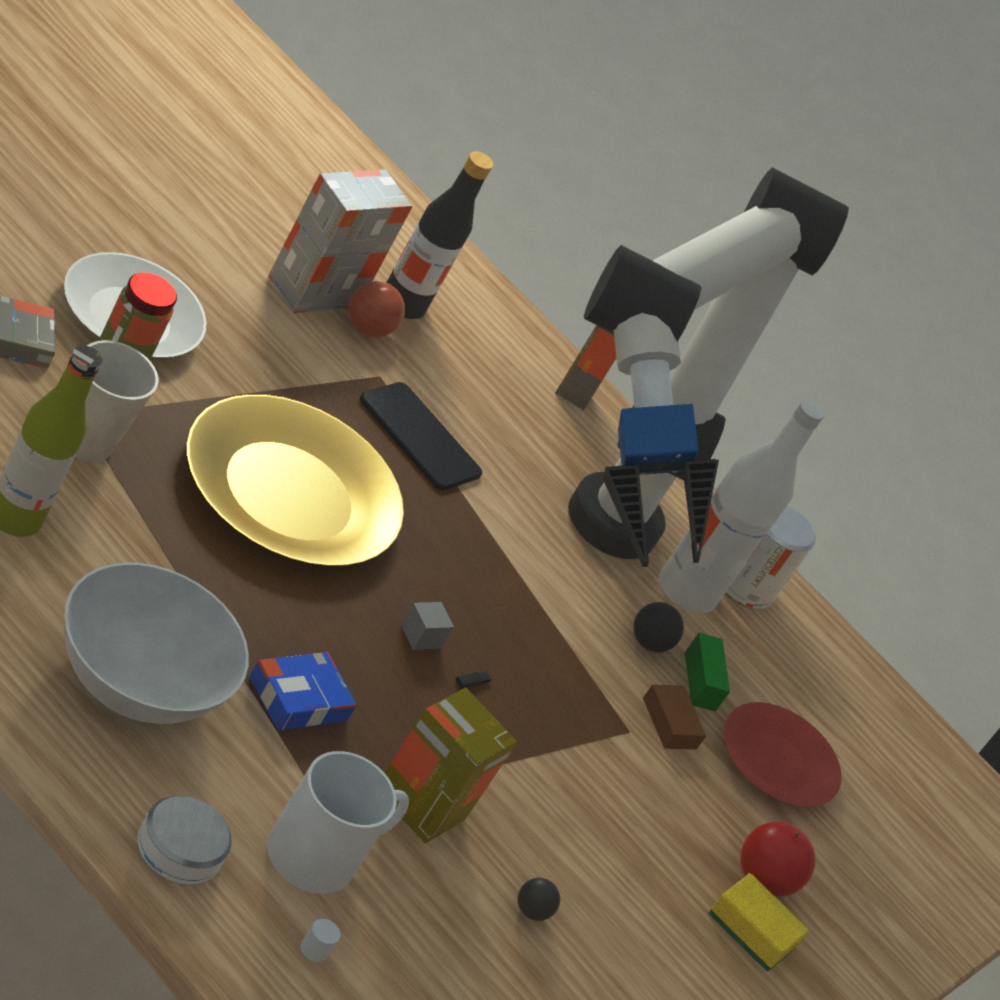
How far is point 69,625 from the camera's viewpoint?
2.797 metres

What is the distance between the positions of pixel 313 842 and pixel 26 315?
0.749m

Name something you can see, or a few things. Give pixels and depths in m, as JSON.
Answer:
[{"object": "box", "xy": [302, 690], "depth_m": 2.891}, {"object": "plate", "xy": [295, 479], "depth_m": 3.150}]

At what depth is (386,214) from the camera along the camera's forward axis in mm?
3310

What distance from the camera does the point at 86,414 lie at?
298.3cm

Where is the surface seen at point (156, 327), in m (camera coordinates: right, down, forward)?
(-0.367, -0.184, 3.050)

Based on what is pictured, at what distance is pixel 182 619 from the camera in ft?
9.451

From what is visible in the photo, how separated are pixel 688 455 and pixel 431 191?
2311 mm

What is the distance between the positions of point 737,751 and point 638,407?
0.453 m

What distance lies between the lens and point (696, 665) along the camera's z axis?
319.6 cm

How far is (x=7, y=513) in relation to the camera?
2.893 metres

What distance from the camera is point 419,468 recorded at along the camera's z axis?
3.258m

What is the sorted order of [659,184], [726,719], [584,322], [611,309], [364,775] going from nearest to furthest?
1. [364,775]
2. [611,309]
3. [726,719]
4. [584,322]
5. [659,184]

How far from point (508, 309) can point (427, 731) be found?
34.87 inches

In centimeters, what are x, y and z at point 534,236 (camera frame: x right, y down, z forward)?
(6.2, -47.7, 517.5)

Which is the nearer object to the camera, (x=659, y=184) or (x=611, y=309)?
(x=611, y=309)

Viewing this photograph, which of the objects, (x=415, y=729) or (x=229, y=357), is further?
(x=229, y=357)

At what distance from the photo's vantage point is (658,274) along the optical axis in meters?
2.949
